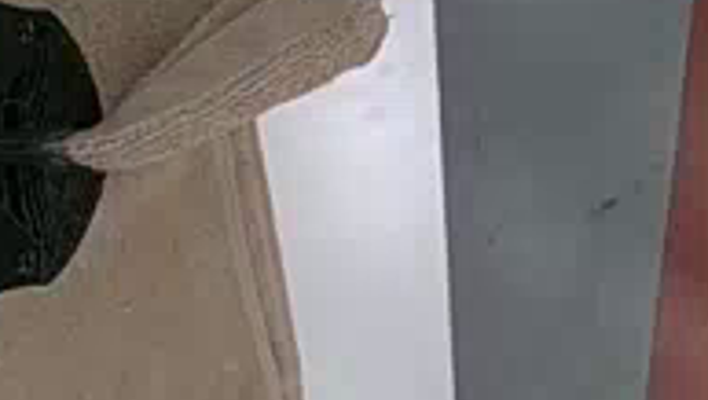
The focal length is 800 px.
- Let me know the depth of point 416,266.
- 1.8 ft
- Let me know the depth of point 522,89.
- 5.8 ft
- Let me know the depth of point 559,387.
- 8.0 ft
- Let me know the depth of point 229,295.
- 1.5 ft
